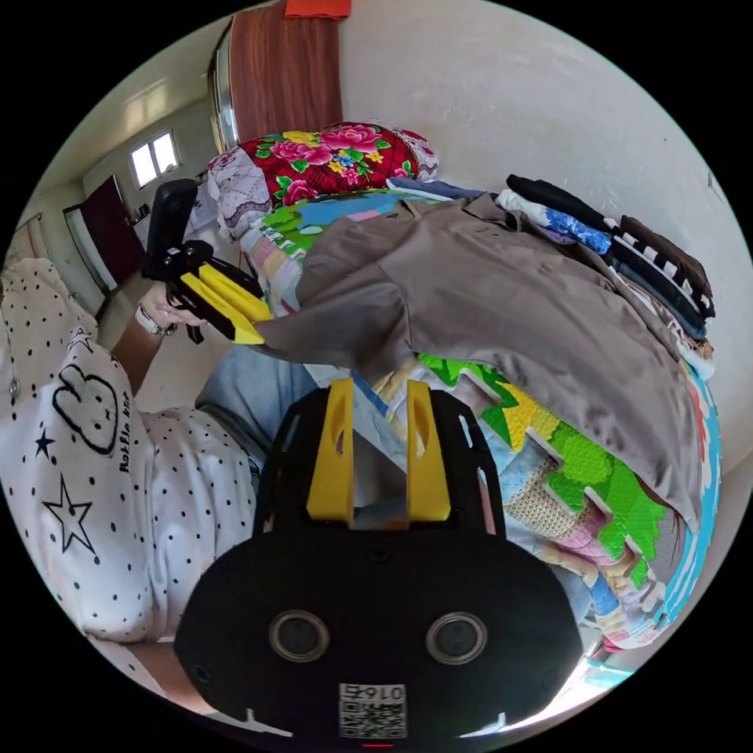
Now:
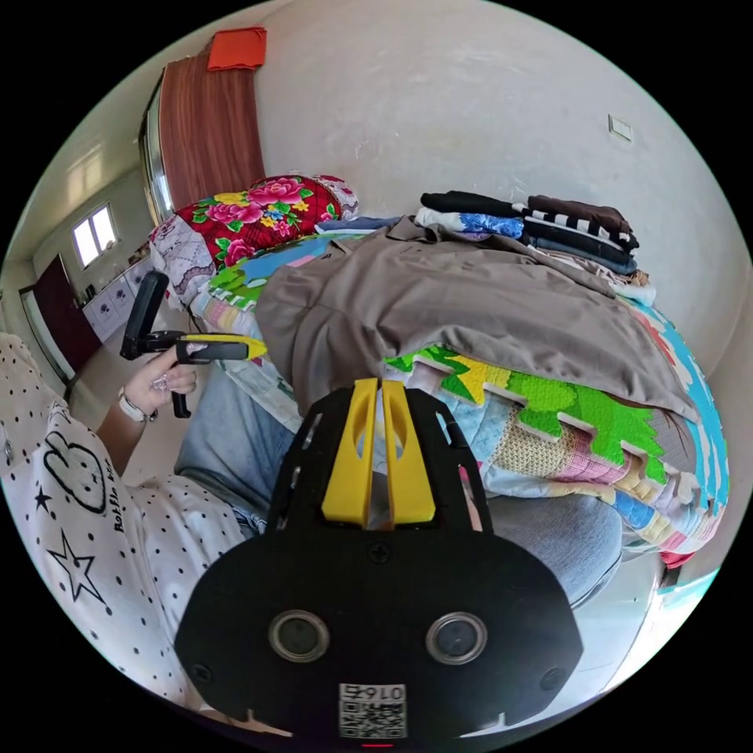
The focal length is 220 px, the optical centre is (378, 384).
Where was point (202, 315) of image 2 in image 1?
[250, 253]
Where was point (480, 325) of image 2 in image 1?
[542, 351]
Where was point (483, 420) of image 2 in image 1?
[511, 463]
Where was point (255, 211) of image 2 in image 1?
[324, 153]
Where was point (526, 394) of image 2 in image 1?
[565, 455]
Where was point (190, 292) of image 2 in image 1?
[242, 227]
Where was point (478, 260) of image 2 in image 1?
[557, 266]
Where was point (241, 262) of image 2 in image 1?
[300, 203]
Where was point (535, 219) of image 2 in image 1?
[624, 242]
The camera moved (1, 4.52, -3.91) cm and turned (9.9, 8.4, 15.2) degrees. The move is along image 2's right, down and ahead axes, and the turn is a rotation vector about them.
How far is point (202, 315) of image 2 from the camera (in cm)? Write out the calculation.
In image 1: (250, 253)
Lens distortion: too large to triangulate
Depth by eye ≈ 67.3 cm
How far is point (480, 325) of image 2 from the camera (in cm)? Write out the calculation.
In image 1: (542, 351)
Lens distortion: too large to triangulate
Depth by eye ≈ 33.2 cm
